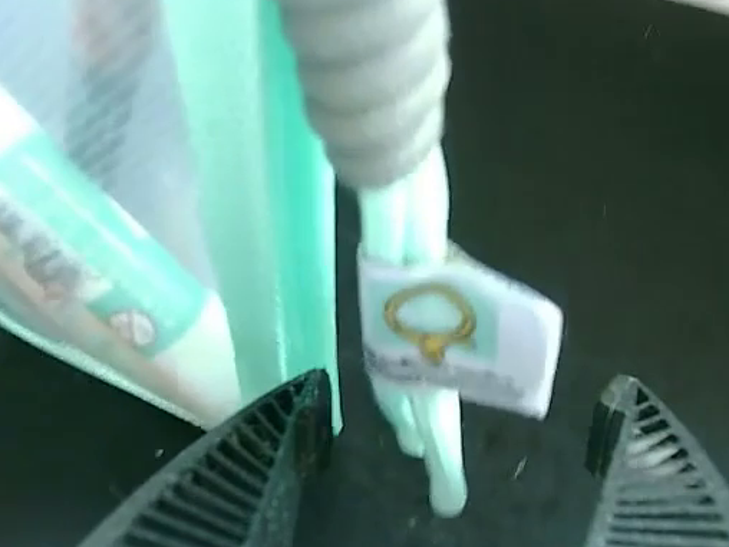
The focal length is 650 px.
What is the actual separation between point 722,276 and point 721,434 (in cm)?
7.0

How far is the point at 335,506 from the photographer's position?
20.5 centimetres

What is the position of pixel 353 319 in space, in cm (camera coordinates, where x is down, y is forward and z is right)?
(1.7, 24.6, -0.4)

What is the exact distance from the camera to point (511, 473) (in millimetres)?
212

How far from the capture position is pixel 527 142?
0.307 metres

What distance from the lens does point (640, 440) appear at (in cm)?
10.6

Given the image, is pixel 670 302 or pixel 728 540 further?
pixel 670 302

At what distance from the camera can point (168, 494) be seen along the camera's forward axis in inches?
3.76

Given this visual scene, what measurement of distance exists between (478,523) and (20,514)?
0.142 metres

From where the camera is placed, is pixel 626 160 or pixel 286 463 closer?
pixel 286 463

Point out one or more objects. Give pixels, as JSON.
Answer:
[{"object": "grey ribbed grip", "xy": [362, 61]}]

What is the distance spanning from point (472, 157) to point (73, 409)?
0.196 meters

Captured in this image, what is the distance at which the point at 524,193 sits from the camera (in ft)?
0.945

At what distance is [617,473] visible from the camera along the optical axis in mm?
98

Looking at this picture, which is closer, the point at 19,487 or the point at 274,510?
the point at 274,510

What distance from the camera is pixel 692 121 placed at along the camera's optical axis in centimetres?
31.2

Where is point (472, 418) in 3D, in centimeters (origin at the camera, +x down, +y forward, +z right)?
(5.0, 22.3, 3.7)

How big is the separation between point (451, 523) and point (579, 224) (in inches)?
5.46
